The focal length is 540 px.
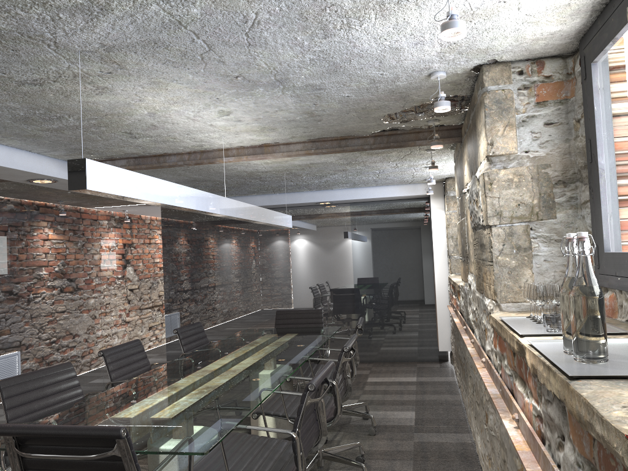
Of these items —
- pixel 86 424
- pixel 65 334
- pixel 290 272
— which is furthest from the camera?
pixel 290 272

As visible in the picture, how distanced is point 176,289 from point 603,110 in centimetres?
619

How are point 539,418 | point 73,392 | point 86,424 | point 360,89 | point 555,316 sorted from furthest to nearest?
point 73,392
point 360,89
point 86,424
point 555,316
point 539,418

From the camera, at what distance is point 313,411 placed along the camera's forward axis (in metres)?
2.63

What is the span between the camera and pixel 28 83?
2330 mm

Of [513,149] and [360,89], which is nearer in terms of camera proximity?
[513,149]

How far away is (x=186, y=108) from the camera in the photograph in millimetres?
2834

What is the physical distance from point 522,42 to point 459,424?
3.04 m

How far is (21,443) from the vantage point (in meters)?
1.86

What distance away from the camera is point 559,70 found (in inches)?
90.3

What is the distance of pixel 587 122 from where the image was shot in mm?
2106

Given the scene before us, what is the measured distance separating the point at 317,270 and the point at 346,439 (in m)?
3.18

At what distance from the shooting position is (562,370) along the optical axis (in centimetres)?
120

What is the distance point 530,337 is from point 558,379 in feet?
1.62

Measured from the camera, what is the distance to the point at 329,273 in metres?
6.95

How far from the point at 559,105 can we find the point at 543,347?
127cm

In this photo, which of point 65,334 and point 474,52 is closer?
point 474,52

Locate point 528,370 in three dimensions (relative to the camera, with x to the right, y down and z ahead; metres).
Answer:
(0.63, 0.40, 1.60)

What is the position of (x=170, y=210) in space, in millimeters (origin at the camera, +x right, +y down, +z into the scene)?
(-1947, -346, 7396)

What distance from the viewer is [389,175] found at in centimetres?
563

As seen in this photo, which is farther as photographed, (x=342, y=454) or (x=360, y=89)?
(x=342, y=454)

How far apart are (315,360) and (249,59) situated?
10.3 ft

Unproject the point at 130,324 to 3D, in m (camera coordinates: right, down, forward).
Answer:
(-2.19, 1.07, 6.50)
